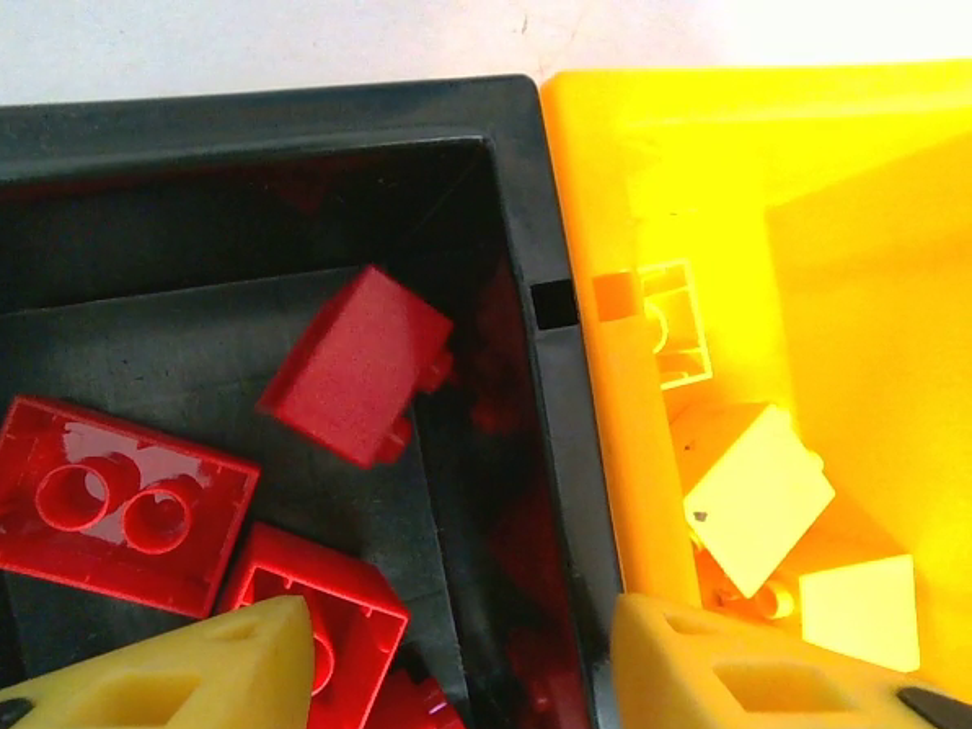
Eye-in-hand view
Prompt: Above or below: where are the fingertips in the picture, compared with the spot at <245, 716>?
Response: above

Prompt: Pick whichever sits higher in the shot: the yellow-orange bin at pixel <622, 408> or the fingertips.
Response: the yellow-orange bin at pixel <622, 408>

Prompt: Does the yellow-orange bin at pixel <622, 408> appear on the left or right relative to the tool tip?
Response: right

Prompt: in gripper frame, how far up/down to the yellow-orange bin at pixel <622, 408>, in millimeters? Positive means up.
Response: 28

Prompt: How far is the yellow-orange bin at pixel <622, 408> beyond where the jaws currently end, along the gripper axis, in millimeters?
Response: 17

